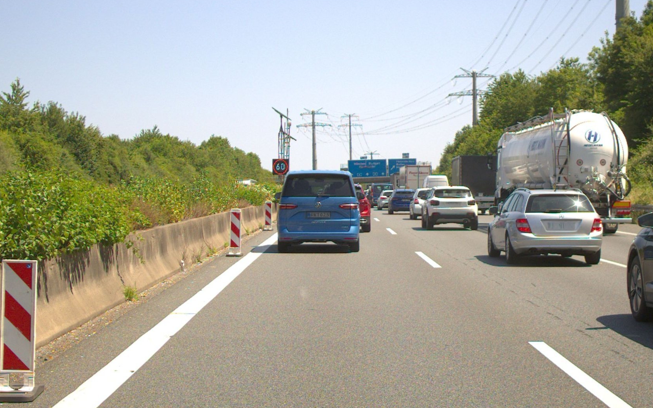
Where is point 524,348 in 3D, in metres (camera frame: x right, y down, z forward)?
(1.84, 1.34, 12.47)

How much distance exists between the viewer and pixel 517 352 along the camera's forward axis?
1231 cm

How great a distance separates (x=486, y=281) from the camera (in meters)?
21.0

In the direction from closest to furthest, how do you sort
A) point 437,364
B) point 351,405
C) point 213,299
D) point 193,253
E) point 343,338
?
point 351,405 → point 437,364 → point 343,338 → point 213,299 → point 193,253

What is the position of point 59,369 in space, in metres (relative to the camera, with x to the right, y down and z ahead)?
(-2.21, 1.36, 11.08)

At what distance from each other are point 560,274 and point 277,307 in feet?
25.1

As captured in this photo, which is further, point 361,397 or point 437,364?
point 437,364

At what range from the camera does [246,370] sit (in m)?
11.1

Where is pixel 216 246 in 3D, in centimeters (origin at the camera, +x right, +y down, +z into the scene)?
(-237, 91, 2892)

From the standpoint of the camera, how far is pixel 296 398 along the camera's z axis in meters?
9.54

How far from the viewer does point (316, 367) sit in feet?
36.7

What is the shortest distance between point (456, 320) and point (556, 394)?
5.57 m

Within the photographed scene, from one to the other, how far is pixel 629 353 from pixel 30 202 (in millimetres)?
5651

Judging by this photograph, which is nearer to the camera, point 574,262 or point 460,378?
point 460,378

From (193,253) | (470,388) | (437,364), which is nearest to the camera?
(470,388)

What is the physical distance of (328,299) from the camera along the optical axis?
17.9 metres

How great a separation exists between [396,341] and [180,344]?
2083 millimetres

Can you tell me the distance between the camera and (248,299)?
1776 cm

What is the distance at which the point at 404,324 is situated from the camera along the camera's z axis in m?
14.6

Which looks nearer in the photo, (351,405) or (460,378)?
(351,405)

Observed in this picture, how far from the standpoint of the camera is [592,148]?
39799mm

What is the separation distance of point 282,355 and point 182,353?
3.01ft

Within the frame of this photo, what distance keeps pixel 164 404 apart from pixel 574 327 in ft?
21.0
